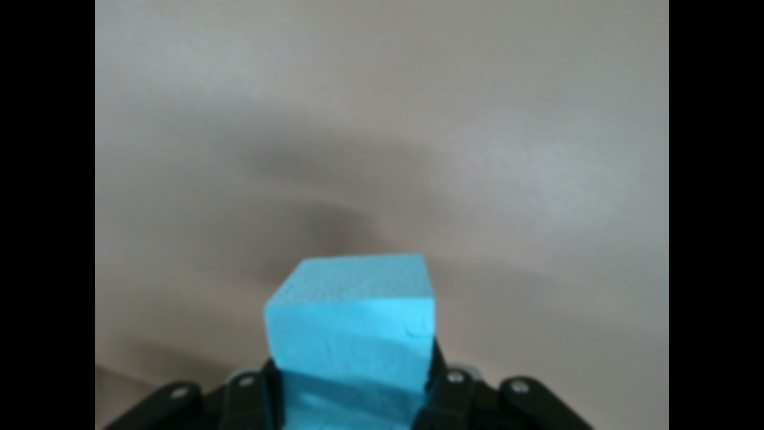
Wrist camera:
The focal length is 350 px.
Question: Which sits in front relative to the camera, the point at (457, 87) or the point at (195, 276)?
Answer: Of the point at (457, 87) and the point at (195, 276), nearest the camera position is the point at (457, 87).

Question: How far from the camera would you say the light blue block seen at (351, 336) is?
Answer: The camera sees the light blue block seen at (351, 336) at a depth of 11 centimetres.

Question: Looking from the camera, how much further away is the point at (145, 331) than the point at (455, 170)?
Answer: The extra depth of the point at (145, 331) over the point at (455, 170) is 5 centimetres.

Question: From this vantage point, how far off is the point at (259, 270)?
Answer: In this image, the depth of the point at (259, 270) is roughly 29 centimetres.

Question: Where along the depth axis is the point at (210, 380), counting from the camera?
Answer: In this image, the depth of the point at (210, 380) is roughly 31 centimetres.

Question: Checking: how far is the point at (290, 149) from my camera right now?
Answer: Relative to the camera, the point at (290, 149) sits at a depth of 27 centimetres.

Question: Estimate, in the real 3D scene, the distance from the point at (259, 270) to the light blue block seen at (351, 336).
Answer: The straight-line distance between the point at (259, 270) and the light blue block seen at (351, 336) is 20 centimetres.

